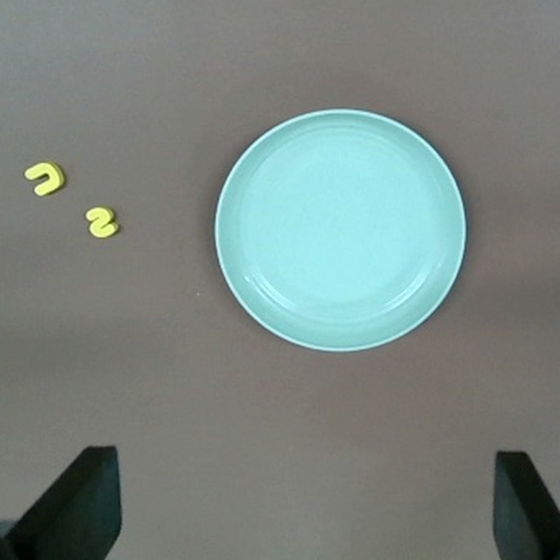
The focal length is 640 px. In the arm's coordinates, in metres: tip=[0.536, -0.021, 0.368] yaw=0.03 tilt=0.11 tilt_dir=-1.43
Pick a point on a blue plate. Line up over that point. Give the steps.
Blue plate: at (341, 229)
Spot straight below the gripper: (331, 205)
Offset right in the image ~ 0.008 m
Offset up in the image ~ -0.020 m
Image right, in the arm's axes = (cos(yaw), sin(yaw)) = (cos(0.03), sin(0.03)) = (1.000, 0.030)
Image up, in the arm's axes = (-sin(yaw), cos(yaw)) = (-0.030, 1.000)
Move = offset right * image right + offset up * image up = 0.008 * (1.000, 0.030) + (-0.020) * (-0.030, 1.000) = (0.009, -0.020) m
New position = tip + move = (0.536, -0.021) + (0.009, -0.020) = (0.545, -0.041) m
Length of the move = sqrt(0.009**2 + (-0.020)**2) = 0.022 m
Lined up before moving (within 0.02 m)? 0.022 >= 0.02, so no
